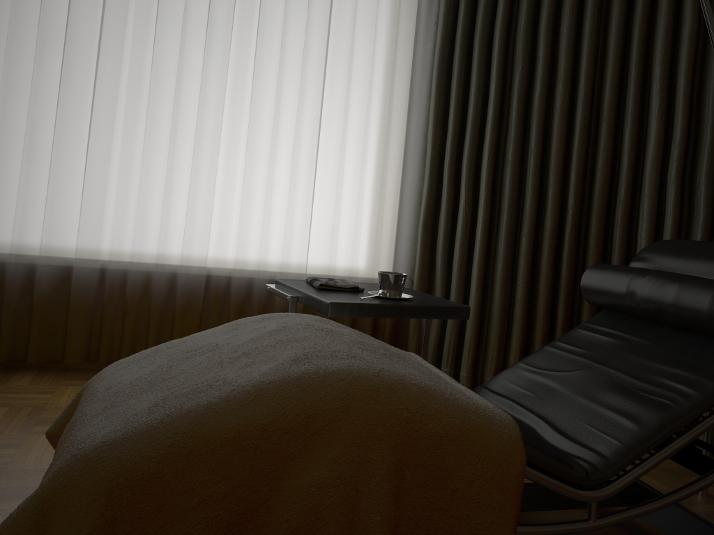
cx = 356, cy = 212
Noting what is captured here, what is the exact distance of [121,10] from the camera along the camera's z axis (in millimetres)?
2628

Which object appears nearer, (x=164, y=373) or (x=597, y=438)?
(x=164, y=373)

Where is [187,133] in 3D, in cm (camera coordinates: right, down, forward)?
(-76, -35, 275)

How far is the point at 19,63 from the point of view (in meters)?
2.55

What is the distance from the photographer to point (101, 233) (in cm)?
264

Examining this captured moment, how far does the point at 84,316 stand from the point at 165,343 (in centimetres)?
133

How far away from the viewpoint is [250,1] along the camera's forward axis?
2.79 metres

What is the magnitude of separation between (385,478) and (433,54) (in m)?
2.40

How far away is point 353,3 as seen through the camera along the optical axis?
2939mm

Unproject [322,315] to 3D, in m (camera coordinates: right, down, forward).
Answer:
(-0.16, 0.49, 2.92)

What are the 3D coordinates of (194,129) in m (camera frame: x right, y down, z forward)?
(-0.73, -0.37, 2.75)

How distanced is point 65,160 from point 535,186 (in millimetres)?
2013

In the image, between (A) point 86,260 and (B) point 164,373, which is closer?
(B) point 164,373

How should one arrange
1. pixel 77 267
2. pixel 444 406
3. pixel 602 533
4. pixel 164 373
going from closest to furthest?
pixel 444 406 → pixel 164 373 → pixel 602 533 → pixel 77 267

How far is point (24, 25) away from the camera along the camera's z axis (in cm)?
255

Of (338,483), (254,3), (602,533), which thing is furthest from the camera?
(254,3)

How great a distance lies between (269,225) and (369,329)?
2.29 ft

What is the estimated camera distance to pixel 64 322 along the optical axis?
2.63 m

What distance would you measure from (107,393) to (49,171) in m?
1.63

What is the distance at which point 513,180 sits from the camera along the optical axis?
2730mm

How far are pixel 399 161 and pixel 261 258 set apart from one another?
32.5 inches

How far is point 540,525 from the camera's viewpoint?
46.2 inches

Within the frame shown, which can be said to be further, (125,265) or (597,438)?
(125,265)
